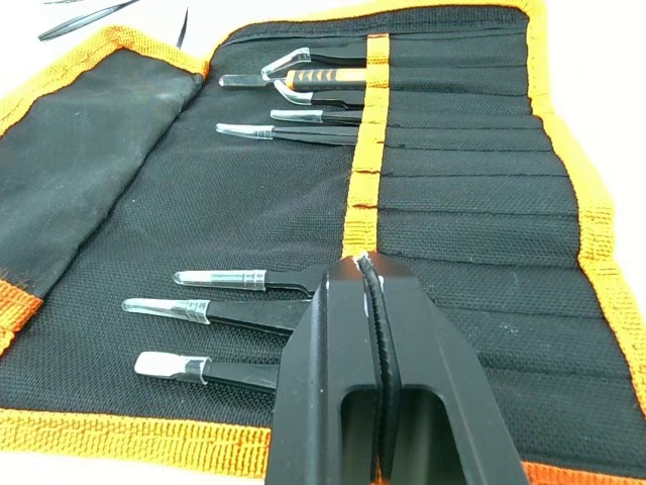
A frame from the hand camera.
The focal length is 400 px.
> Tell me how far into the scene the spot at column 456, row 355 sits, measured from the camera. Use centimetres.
The camera is 6 centimetres from the spot at column 456, row 355.
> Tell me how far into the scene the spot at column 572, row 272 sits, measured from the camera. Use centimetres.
The camera is 12 centimetres from the spot at column 572, row 272.
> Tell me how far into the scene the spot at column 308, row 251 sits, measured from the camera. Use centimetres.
The camera is 13 centimetres from the spot at column 308, row 251.
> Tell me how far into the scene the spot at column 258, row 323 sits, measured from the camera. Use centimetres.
The camera is 11 centimetres from the spot at column 258, row 323.
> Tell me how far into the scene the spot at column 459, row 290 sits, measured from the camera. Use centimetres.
The camera is 12 centimetres from the spot at column 459, row 290.
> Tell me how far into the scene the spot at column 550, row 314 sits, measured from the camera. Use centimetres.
The camera is 11 centimetres from the spot at column 550, row 314.
